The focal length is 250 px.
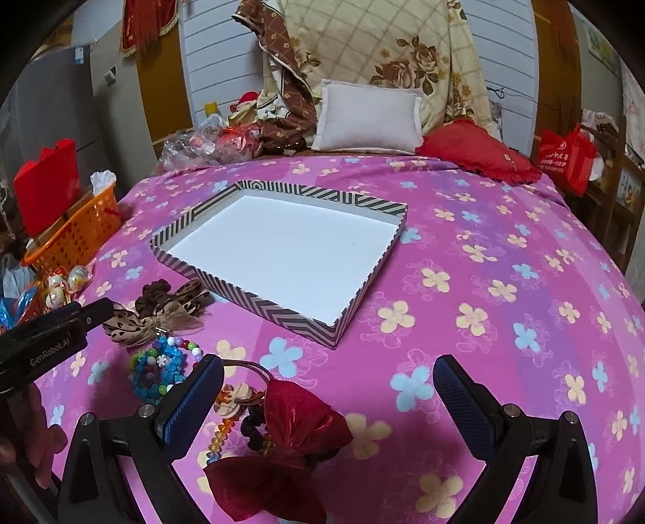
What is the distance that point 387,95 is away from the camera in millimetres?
755

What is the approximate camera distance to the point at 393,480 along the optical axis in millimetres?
130

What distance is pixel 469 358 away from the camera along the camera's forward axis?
0.19m

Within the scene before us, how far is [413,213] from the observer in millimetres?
381

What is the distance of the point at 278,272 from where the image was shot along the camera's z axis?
0.29 metres

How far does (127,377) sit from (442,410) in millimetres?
307

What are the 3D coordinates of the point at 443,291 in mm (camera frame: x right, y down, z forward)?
(131, 6, 253)

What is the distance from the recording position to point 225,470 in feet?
0.38

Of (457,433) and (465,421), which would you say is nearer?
(465,421)

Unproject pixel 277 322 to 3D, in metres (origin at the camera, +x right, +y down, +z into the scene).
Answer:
(-0.045, 0.034, 0.232)

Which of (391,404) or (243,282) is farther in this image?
(243,282)

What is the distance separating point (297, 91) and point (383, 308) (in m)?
0.95

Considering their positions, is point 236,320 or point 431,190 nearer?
point 236,320

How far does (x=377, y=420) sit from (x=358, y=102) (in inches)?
39.80

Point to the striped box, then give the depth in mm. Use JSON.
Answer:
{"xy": [258, 300], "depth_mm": 219}

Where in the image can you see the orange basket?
(76, 238)

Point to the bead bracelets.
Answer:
(161, 370)

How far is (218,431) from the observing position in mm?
163

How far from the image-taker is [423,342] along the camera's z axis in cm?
21.2

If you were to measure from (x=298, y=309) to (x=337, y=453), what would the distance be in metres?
0.14
